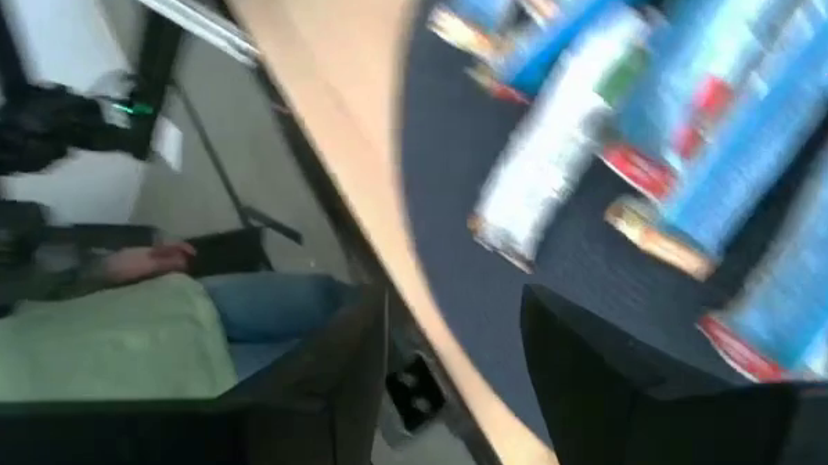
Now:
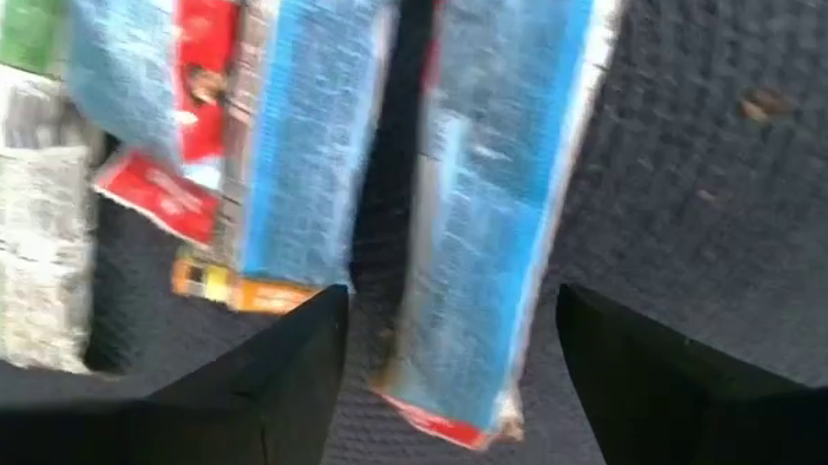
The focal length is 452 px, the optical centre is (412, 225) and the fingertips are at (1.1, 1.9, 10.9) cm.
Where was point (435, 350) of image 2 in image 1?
[782, 308]
